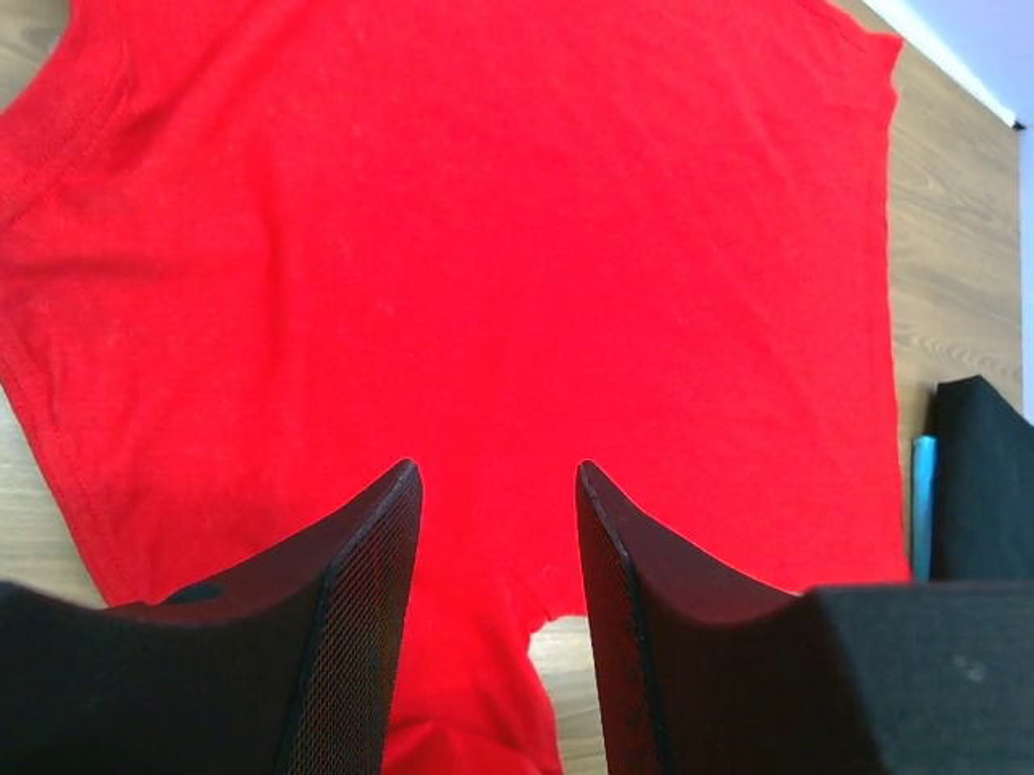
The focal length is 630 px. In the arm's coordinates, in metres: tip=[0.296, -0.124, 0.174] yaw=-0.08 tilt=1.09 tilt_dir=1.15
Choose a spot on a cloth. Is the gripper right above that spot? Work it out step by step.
Cloth: pixel (490, 241)
Spot straight below the gripper: (318, 472)
Error right in the image ~ 0.087 m
Error up in the image ~ 0.121 m
Image right, in the arm's axes = (cos(yaw), sin(yaw)) = (cos(-0.08), sin(-0.08)) = (0.997, -0.080)
Image up, in the arm's axes = (-sin(yaw), cos(yaw)) = (0.080, 0.997)
Move = error right * image right + error up * image up = 0.087 * (0.997, -0.080) + 0.121 * (0.080, 0.997) = (0.096, 0.114) m
New position = tip + move = (0.296, -0.124) + (0.096, 0.114) = (0.392, -0.010) m
Distance to move = sqrt(0.096**2 + 0.114**2) = 0.149 m
Lined up (within 0.02 m)? 0.149 >= 0.02, so no
